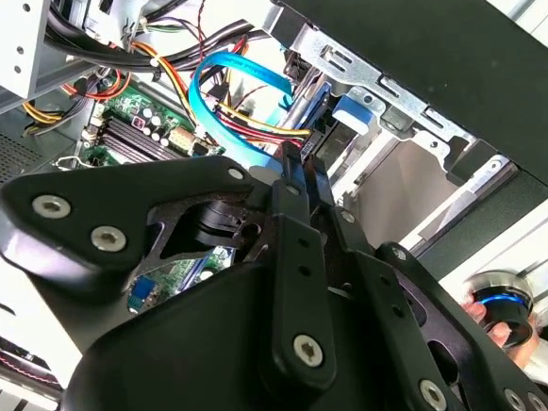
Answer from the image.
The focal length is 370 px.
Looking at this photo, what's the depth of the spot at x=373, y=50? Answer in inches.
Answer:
5.3in
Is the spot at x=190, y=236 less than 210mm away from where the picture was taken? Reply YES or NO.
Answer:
YES
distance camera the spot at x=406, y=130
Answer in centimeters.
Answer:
16.8cm
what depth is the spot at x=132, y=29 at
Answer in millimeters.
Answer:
258mm
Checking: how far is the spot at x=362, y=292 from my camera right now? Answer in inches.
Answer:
3.6in
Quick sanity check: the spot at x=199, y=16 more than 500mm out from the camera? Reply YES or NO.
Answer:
NO
